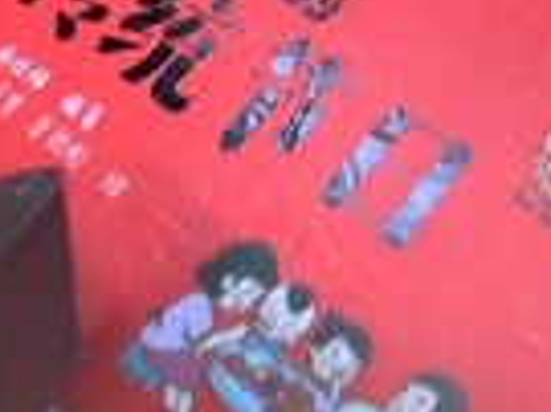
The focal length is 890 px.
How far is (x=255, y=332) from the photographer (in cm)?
8.8

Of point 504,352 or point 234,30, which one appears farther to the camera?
point 234,30

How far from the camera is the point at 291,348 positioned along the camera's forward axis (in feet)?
0.28

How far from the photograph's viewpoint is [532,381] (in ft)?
0.26

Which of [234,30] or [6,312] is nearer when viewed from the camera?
[6,312]

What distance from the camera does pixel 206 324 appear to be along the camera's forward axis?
90 mm

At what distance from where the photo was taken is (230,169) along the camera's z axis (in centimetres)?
9.8

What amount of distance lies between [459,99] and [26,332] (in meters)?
0.05

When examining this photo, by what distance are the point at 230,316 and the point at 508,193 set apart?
3.0 cm

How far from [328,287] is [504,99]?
0.03 meters

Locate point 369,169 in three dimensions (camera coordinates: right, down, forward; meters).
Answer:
(0.010, -0.004, 0.093)

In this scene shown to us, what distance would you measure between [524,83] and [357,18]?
0.02 meters

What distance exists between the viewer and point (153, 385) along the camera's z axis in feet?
0.29

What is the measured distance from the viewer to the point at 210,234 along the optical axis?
0.10m

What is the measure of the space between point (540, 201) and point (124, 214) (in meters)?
0.04

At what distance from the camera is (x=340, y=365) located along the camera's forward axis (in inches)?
3.31

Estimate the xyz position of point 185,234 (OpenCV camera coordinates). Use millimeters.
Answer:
(-9, 3, 96)

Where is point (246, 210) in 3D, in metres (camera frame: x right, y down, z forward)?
(-0.003, 0.000, 0.095)

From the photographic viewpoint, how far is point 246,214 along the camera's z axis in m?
0.10
